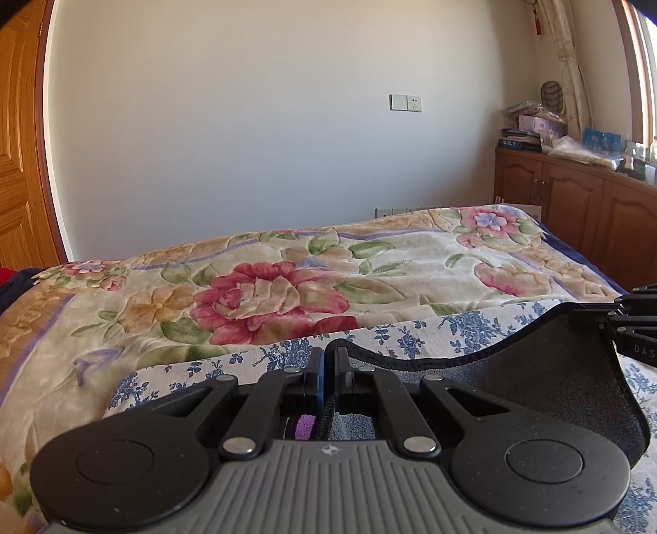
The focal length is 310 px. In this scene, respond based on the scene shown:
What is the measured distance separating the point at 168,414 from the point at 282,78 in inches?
58.58

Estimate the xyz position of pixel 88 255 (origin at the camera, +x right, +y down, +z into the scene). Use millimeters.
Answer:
(-1378, -165, 1324)

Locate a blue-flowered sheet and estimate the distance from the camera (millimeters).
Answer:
[254,361], 334 millimeters

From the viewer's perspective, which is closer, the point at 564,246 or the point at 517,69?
the point at 564,246

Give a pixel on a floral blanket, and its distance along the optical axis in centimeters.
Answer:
(288, 288), 53.3 centimeters

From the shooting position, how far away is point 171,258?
0.67 meters

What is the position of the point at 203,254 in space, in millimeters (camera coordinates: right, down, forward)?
(-297, -68, 664)

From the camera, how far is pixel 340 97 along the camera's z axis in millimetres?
1257

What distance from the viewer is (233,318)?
0.46 metres

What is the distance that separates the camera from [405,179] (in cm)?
148.8

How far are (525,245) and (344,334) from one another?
0.57 m

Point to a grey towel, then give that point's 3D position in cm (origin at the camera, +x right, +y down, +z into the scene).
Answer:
(546, 382), at (16.9, 7.7, 18.8)

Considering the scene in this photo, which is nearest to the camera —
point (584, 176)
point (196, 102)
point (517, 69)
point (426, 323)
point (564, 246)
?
point (426, 323)

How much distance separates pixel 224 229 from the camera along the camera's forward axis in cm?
144.3

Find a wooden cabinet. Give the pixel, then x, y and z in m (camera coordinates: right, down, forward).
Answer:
[575, 213], at (1.084, -0.314, 1.010)

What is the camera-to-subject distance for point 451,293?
0.48m

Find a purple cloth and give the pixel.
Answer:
(306, 426)

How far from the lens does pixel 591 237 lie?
0.94 meters

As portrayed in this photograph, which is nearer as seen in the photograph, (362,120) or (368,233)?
(368,233)

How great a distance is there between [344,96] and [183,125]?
77.4 cm

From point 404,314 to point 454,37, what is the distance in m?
1.67

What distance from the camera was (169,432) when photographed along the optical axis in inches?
2.33
